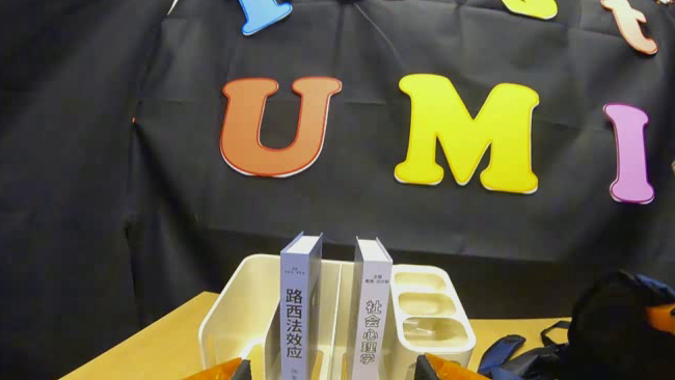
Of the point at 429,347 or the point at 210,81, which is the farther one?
the point at 210,81

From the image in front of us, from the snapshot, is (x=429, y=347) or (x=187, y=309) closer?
(x=429, y=347)

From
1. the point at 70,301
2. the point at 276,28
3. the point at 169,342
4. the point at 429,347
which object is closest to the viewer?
the point at 429,347

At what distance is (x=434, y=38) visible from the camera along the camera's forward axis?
715 millimetres

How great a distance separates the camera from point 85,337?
0.57m

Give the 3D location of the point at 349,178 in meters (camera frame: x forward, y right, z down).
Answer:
(0.722, 0.026, -0.030)

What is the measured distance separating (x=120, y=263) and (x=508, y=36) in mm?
1208

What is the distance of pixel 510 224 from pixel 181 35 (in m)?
1.03

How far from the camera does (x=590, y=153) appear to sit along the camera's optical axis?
603mm

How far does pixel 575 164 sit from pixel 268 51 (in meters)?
0.81

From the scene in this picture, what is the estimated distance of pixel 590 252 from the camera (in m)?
0.60

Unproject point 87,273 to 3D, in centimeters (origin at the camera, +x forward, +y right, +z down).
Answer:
(62.1, -62.8, 21.3)

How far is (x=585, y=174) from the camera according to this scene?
606 millimetres

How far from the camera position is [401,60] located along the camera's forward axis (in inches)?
28.56

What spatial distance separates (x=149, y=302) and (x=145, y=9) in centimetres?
98.0

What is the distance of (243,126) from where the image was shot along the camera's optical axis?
0.75 metres

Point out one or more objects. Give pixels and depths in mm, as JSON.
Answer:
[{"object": "grey-blue upright book", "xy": [299, 315], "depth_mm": 327}, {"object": "cream plastic bookshelf", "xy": [230, 305], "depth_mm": 415}, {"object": "pale grey upright book", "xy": [371, 321], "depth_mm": 329}]

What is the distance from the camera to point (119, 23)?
657mm
